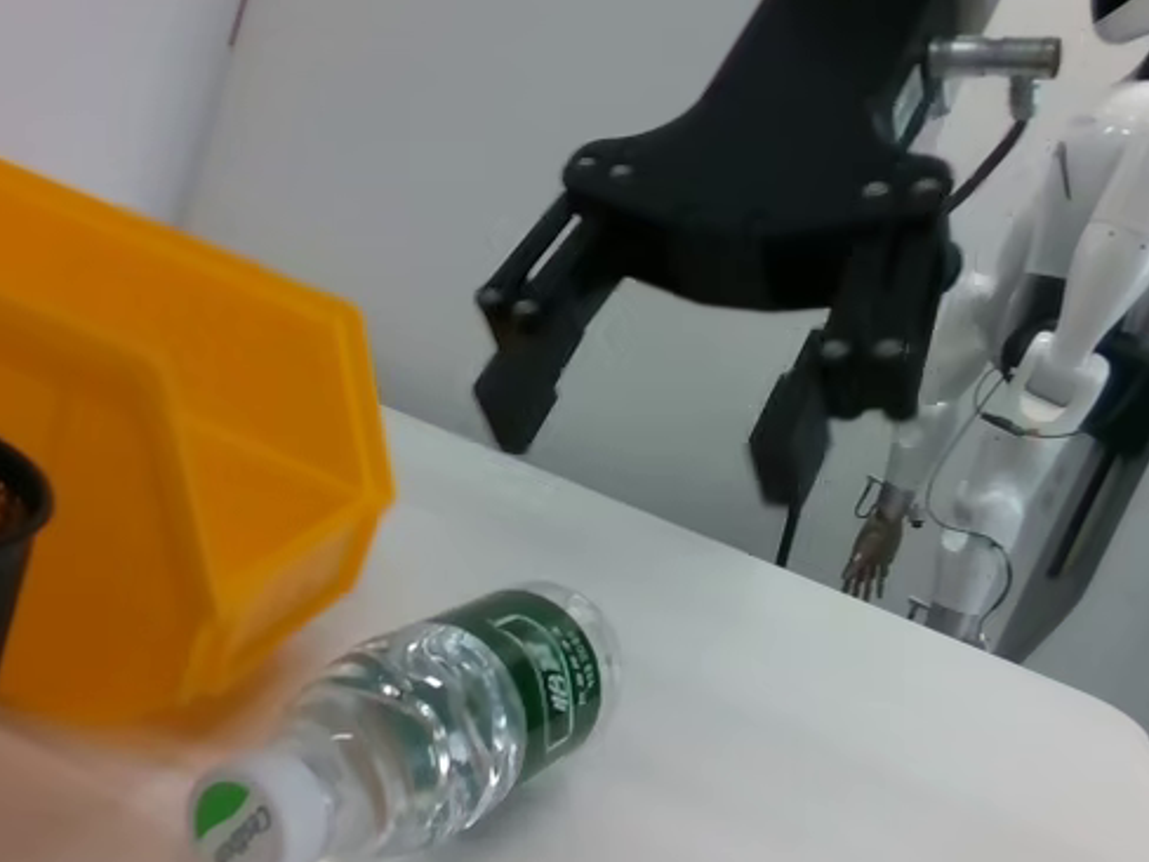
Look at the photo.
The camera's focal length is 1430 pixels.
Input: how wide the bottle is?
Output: ~2.3 inches
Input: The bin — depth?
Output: ~15.1 inches
